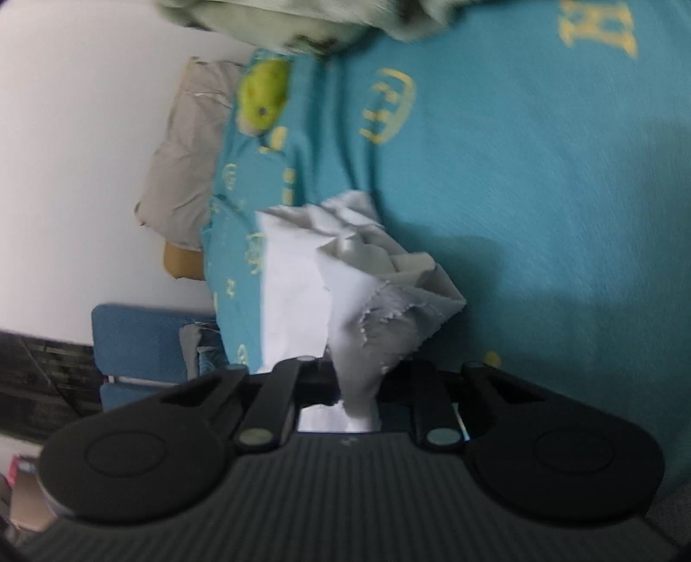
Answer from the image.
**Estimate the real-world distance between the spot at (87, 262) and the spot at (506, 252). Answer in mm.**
1535 mm

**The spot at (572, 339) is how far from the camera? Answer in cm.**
10.2 cm

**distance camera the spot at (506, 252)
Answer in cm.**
13.5 cm

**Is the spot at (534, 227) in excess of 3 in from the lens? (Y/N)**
Y

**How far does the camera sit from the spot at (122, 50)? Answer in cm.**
81.8 cm

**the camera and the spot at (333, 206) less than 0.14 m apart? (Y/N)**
N

